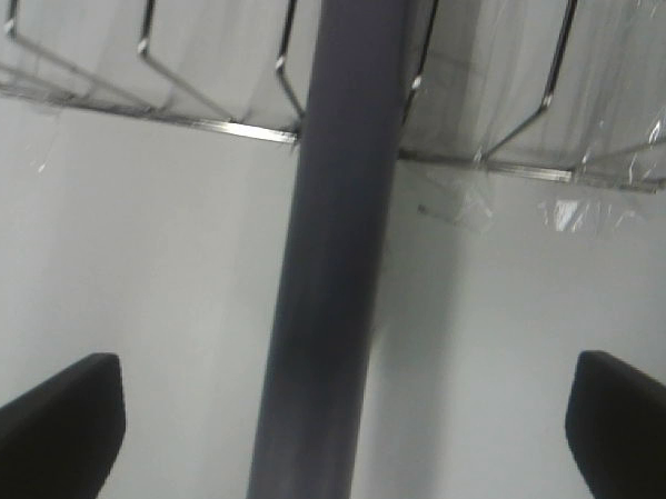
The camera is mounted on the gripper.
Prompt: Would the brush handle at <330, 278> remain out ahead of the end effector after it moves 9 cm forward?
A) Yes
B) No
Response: B) No

